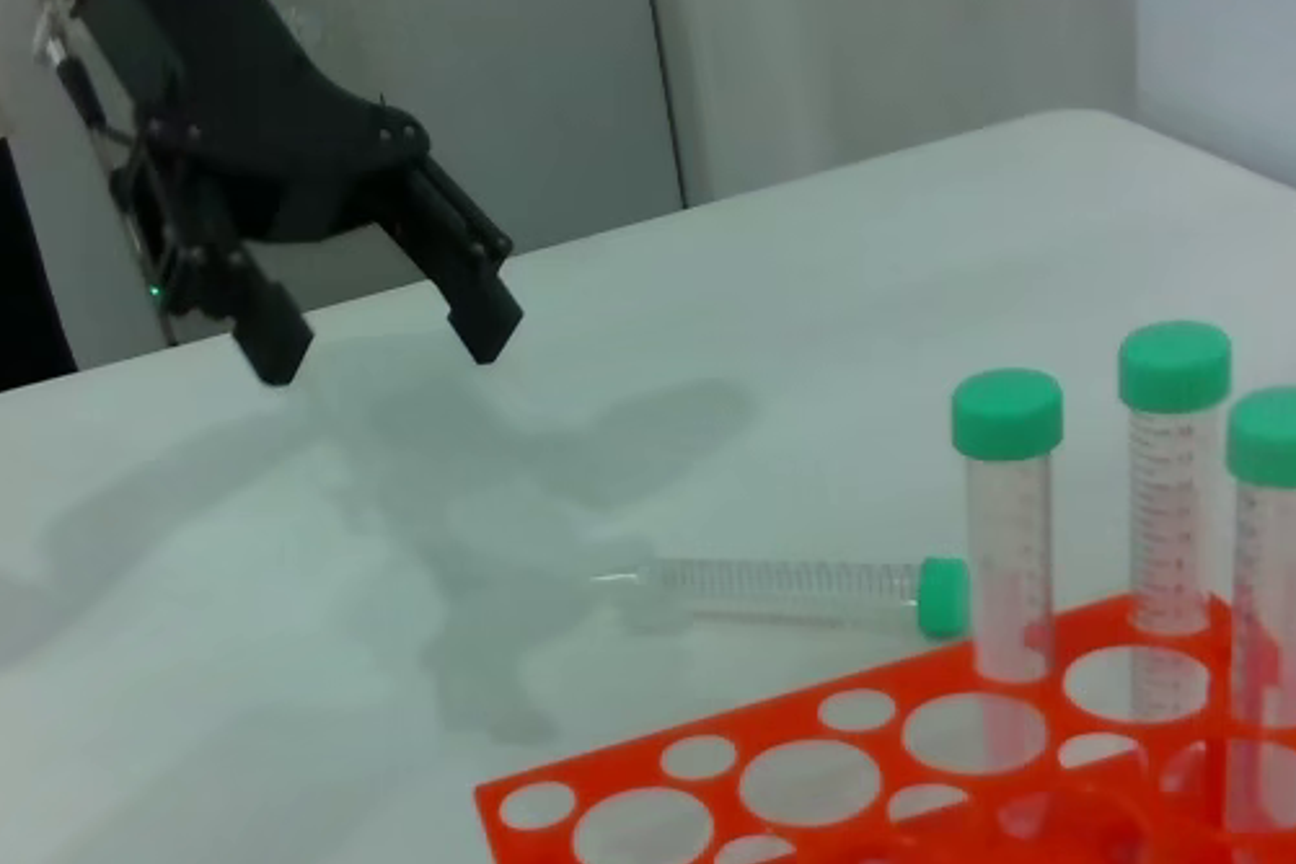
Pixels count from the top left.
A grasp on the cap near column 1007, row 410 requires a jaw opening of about 2.0 centimeters.
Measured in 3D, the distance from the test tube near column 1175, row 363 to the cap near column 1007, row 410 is 3.7 centimeters.
